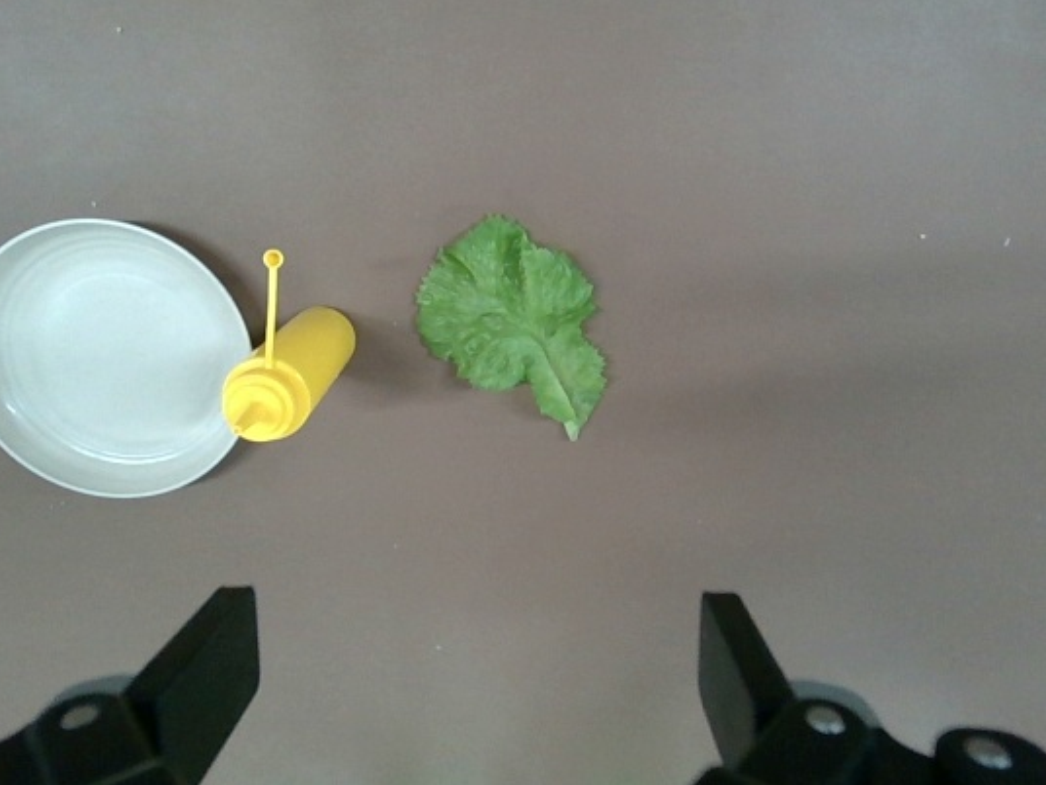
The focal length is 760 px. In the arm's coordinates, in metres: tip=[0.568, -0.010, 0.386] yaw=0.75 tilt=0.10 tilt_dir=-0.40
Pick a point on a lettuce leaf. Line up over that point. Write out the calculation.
Lettuce leaf: pixel (506, 303)
Spot straight below the gripper: (491, 308)
Error right in the picture ≈ 0.011 m
Error up in the picture ≈ 0.003 m
Picture right, in the arm's axes = (cos(yaw), sin(yaw)) = (cos(0.75), sin(0.75)) = (0.732, 0.682)
Picture up, in the arm's axes = (-sin(yaw), cos(yaw)) = (-0.682, 0.732)
Move = error right * picture right + error up * picture up = 0.011 * (0.732, 0.682) + 0.003 * (-0.682, 0.732) = (0.006, 0.010) m
New position = tip + move = (0.568, -0.010) + (0.006, 0.010) = (0.574, 0.000) m
Length of the move = sqrt(0.006^2 + 0.010^2) = 0.012 m
Lined up before the move (within 0.02 m)? 0.012 < 0.02, so yes
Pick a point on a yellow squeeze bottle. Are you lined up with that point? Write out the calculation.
Yellow squeeze bottle: pixel (272, 391)
Spot straight below the gripper: (491, 308)
Error right in the picture ≈ -0.113 m
Error up in the picture ≈ -0.017 m
Picture right, in the arm's axes = (cos(yaw), sin(yaw)) = (cos(0.75), sin(0.75)) = (0.732, 0.682)
Picture up, in the arm's axes = (-sin(yaw), cos(yaw)) = (-0.682, 0.732)
Move = error right * picture right + error up * picture up = -0.113 * (0.732, 0.682) + (-0.017) * (-0.682, 0.732) = (-0.071, -0.090) m
New position = tip + move = (0.568, -0.010) + (-0.071, -0.090) = (0.497, -0.100) m
Length of the move = sqrt((-0.071)^2 + (-0.090)^2) = 0.115 m
Lined up (within 0.02 m)? 0.115 >= 0.02, so no
